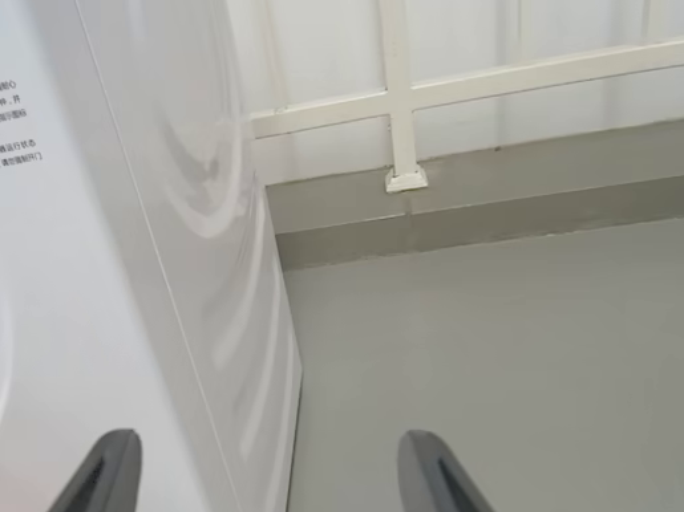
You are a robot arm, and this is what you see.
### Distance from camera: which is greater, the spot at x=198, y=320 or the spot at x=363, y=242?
spot at x=363, y=242

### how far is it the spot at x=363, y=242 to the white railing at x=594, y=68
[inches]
18

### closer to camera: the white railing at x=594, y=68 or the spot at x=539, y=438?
spot at x=539, y=438

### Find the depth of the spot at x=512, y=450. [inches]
27

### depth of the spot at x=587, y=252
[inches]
41

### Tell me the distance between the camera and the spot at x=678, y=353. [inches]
32

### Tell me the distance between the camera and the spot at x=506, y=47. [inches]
47

